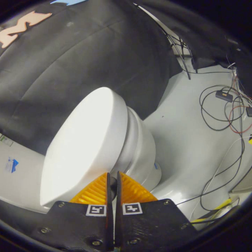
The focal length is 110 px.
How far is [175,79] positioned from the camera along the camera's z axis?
2.747ft

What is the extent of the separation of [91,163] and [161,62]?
80.7cm

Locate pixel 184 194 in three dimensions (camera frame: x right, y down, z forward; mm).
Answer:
(249, 305, 337)

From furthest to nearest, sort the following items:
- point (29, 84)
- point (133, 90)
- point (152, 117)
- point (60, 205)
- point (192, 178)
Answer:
point (152, 117)
point (133, 90)
point (29, 84)
point (192, 178)
point (60, 205)

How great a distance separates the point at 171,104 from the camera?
2.355 feet

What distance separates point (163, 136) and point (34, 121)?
2.562 ft

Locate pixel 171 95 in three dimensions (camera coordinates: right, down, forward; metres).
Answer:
(0.334, -0.250, 0.761)

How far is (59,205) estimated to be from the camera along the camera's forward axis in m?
0.054

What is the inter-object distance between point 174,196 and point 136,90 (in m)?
0.672

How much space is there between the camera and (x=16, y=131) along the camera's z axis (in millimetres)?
522

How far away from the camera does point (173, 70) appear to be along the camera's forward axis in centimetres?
79.9

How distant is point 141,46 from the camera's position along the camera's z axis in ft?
1.685

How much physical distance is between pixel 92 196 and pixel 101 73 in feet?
1.994

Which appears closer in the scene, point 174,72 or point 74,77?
point 74,77

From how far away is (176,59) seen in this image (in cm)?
73.2

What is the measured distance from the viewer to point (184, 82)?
0.741m

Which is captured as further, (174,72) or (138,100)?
(174,72)

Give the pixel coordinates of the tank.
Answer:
(7, 168)

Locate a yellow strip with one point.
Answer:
(221, 206)
